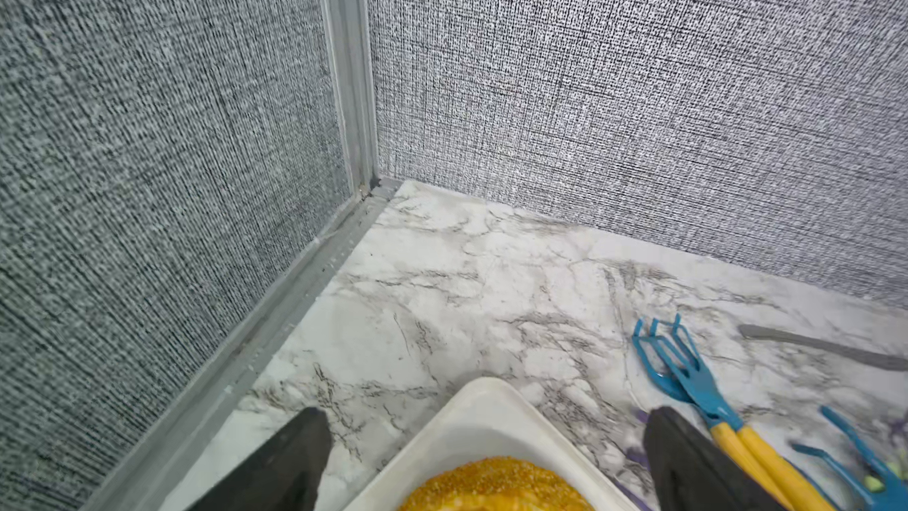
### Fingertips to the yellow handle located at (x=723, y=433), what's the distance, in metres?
0.322

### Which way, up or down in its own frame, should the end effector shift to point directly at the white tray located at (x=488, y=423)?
down

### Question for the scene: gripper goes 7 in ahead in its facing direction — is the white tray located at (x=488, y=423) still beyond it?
no

